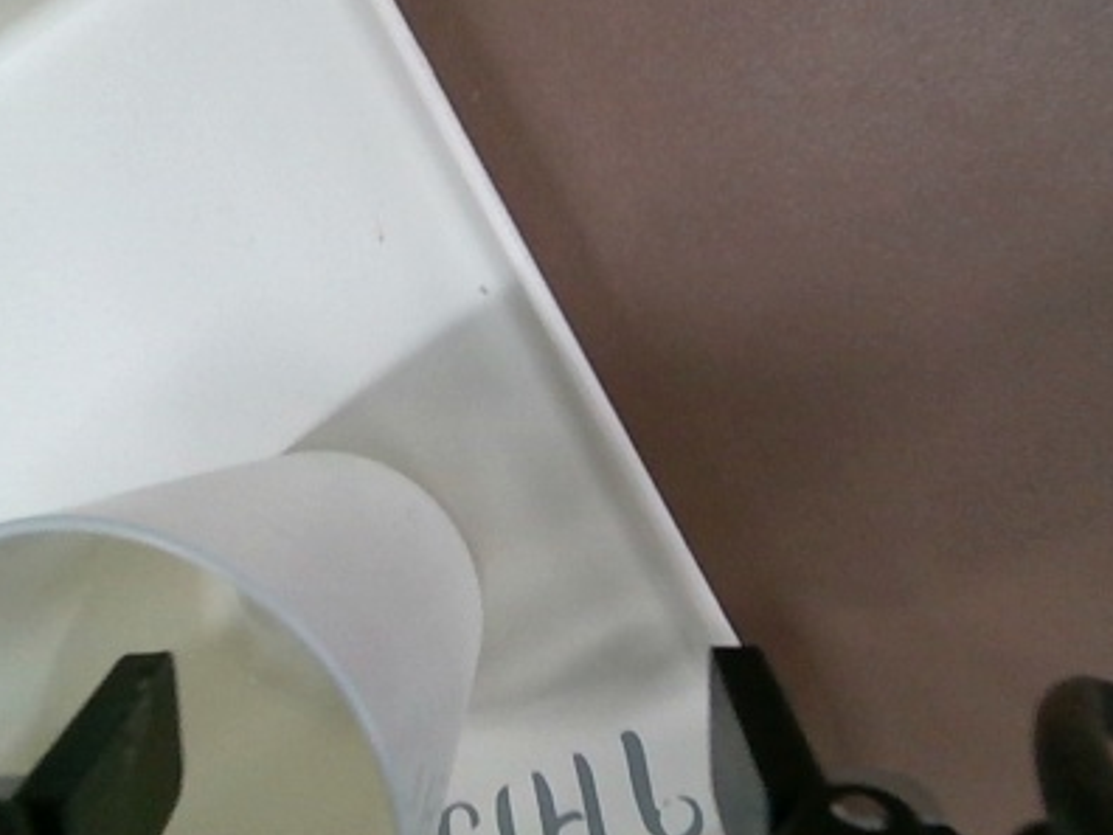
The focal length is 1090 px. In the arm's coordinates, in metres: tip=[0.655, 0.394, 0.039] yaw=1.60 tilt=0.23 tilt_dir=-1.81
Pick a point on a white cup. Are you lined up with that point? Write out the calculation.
White cup: at (268, 588)
Spot straight below the gripper: (441, 681)
Error right in the image ≈ -0.011 m
Error up in the image ≈ 0.025 m
Image right, in the arm's axes = (cos(yaw), sin(yaw)) = (cos(1.60), sin(1.60)) = (-0.029, 1.000)
Image up, in the arm's axes = (-sin(yaw), cos(yaw)) = (-1.000, -0.029)
Move = error right × image right + error up × image up = -0.011 × (-0.029, 1.000) + 0.025 × (-1.000, -0.029) = (-0.025, -0.012) m
Goal = tip + move = (0.655, 0.394) + (-0.025, -0.012) = (0.630, 0.382) m
Distance to move = √((-0.025)² + (-0.012)²) = 0.028 m
Lined up (within 0.02 m)? 0.028 ≥ 0.02, so no
